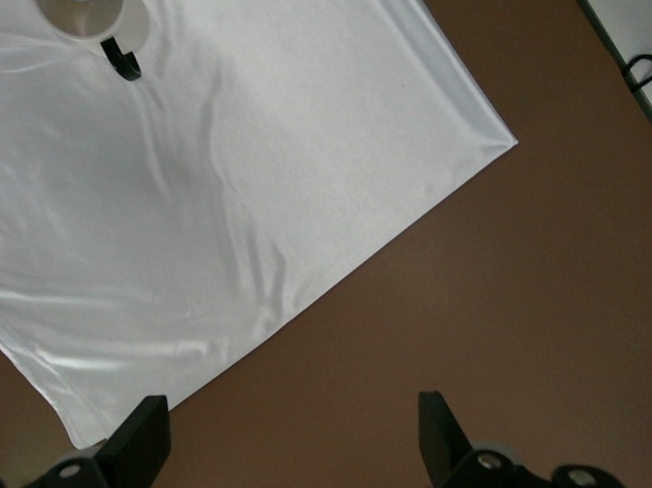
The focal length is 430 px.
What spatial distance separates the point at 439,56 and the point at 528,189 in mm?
210

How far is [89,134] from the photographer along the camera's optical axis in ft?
1.711

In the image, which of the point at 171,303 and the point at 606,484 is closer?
the point at 606,484

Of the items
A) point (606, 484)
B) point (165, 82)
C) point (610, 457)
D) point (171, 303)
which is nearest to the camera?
point (606, 484)

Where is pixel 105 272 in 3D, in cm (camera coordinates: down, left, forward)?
(3.7, 28.5, 54.5)

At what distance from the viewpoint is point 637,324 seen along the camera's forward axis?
60.4 cm

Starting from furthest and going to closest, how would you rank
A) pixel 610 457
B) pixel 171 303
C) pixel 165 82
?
pixel 610 457 > pixel 171 303 > pixel 165 82

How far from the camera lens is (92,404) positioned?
0.564 meters

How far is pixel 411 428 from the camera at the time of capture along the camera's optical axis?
600 mm

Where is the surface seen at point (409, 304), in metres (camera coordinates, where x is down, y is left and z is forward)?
(0.082, -0.114, 0.577)

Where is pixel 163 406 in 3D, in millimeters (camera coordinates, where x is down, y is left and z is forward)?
(55, 55, 143)

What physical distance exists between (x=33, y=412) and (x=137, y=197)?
1.066 feet

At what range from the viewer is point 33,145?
0.519 meters

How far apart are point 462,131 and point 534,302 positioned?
25.6 cm

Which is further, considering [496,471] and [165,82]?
[165,82]

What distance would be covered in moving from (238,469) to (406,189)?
0.453 meters

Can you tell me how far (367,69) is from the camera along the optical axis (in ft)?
1.751

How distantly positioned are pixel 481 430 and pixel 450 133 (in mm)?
421

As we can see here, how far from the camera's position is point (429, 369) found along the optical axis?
591 millimetres

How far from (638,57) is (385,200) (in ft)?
1.244

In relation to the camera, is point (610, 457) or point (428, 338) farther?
point (610, 457)

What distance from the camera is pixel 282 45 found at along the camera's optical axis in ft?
1.716

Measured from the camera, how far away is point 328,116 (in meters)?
0.539
